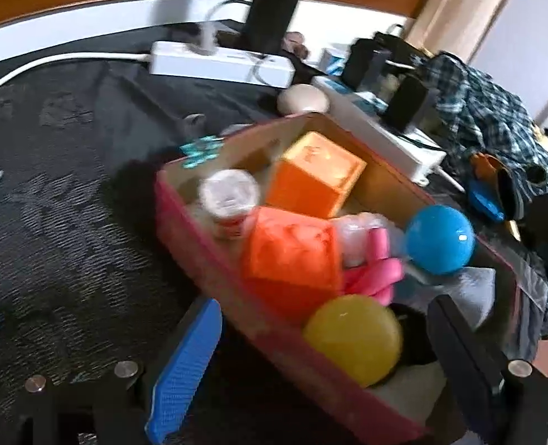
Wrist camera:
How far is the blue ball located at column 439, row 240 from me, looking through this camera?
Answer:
about 0.227 metres
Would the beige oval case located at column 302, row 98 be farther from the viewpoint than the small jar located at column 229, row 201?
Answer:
yes
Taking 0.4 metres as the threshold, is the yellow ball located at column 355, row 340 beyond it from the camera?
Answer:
no
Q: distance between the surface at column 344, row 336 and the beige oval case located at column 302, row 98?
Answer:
about 0.292 metres
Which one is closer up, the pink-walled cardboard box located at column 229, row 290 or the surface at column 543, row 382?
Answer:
the surface at column 543, row 382
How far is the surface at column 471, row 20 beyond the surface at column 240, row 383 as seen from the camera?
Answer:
about 0.732 metres
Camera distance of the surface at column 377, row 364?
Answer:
about 0.167 metres
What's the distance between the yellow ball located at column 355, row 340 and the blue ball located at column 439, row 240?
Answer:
about 0.107 metres
